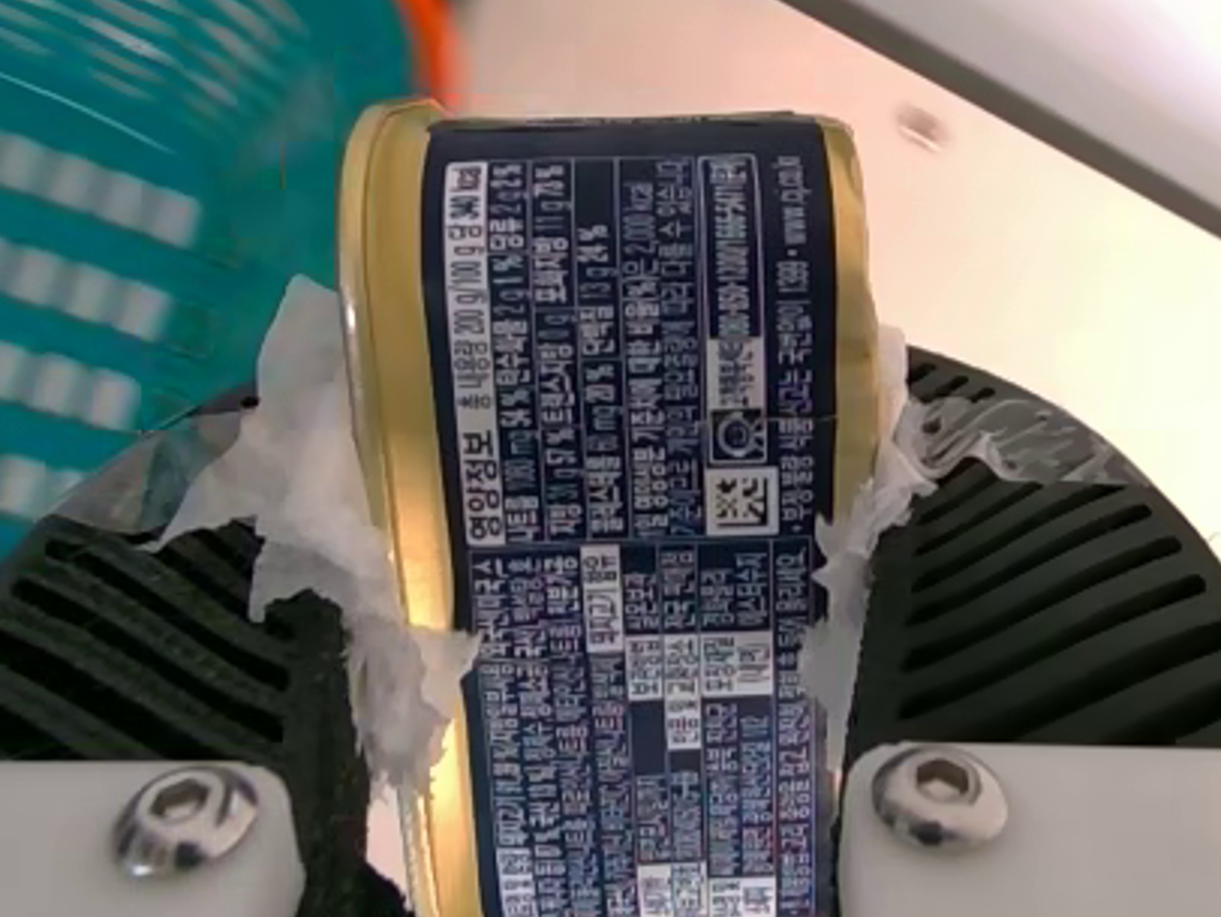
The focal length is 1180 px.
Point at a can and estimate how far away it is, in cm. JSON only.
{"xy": [615, 329], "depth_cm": 10.5}
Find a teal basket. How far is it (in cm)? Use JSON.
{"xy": [73, 58], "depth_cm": 34.6}
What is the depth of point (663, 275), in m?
0.105
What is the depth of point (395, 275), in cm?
10.3
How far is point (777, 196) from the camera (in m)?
0.105
